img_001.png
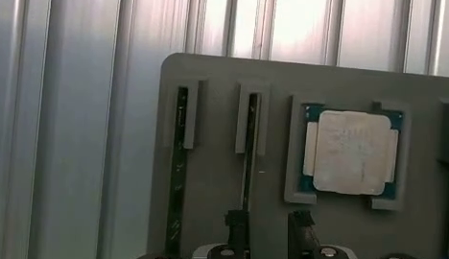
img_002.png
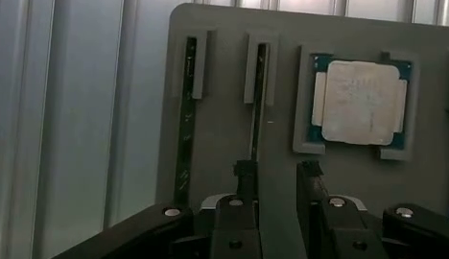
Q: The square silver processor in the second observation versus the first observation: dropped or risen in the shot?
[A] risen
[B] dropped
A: A
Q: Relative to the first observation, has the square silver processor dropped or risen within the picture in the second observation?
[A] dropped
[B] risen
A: B
